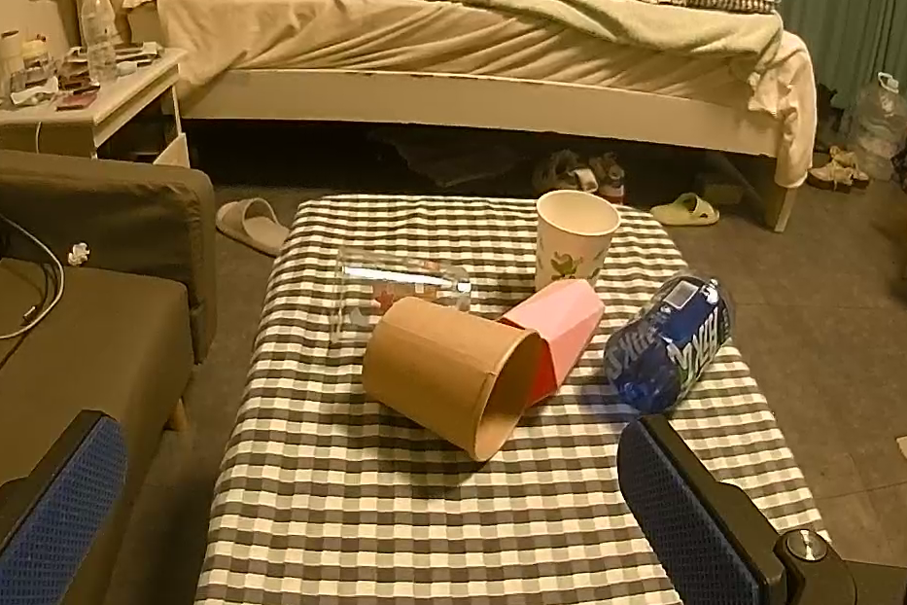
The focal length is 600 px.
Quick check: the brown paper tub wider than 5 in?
no

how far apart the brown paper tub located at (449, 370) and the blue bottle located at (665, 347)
5.9 in

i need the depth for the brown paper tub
13.1 in

